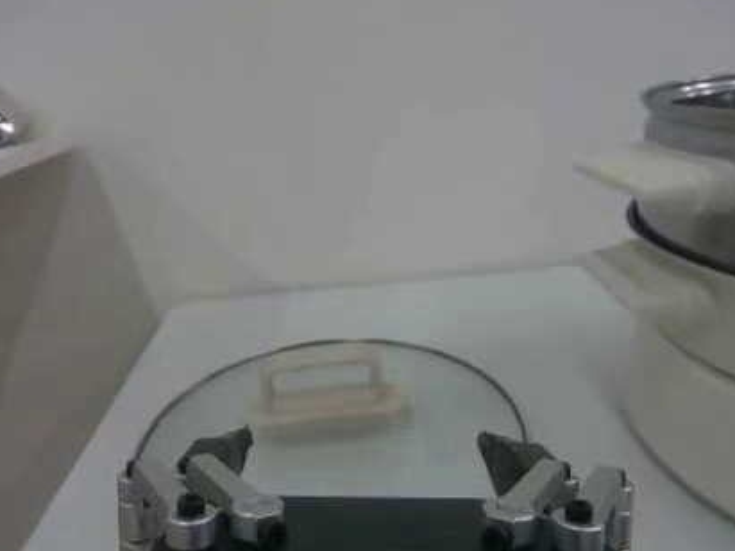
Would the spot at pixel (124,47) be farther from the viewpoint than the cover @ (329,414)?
yes
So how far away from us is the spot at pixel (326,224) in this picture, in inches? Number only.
26.3
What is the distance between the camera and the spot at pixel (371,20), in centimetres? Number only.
59.5
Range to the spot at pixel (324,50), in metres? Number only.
0.604
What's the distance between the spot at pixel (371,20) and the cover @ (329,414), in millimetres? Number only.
400
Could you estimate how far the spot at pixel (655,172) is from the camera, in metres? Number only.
0.285
